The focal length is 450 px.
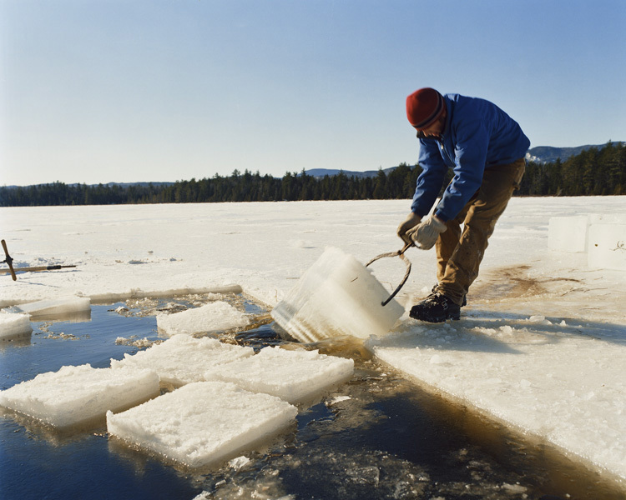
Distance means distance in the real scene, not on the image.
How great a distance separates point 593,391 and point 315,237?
29.4ft

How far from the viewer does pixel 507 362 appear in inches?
95.4

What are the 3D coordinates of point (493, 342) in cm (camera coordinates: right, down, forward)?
(112, 57, 278)

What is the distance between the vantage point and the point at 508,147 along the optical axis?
322cm

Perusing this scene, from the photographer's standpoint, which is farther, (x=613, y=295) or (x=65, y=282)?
(x=65, y=282)

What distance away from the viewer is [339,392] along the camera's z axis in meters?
2.26

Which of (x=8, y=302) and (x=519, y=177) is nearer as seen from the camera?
(x=519, y=177)

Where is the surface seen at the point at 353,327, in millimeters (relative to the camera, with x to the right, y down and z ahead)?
(274, 523, 3045)

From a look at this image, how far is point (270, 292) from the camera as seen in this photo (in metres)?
4.45

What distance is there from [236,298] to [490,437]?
10.4 feet

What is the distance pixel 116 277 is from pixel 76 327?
2.08m

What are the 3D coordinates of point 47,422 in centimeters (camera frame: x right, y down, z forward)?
(-119, 78, 202)

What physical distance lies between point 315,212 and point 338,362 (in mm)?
22388

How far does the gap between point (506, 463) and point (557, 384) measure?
0.70m

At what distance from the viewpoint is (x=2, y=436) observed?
74.9 inches

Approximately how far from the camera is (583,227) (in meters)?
7.22

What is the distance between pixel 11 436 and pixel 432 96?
112 inches

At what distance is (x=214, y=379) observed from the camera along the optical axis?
2357 millimetres

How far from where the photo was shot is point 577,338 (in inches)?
109

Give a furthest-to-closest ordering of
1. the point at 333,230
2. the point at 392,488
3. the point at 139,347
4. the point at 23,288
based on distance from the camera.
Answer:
the point at 333,230, the point at 23,288, the point at 139,347, the point at 392,488

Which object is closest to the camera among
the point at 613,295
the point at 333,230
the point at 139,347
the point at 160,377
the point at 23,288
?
the point at 160,377

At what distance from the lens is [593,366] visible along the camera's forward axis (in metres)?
2.33

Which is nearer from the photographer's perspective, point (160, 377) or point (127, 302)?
point (160, 377)
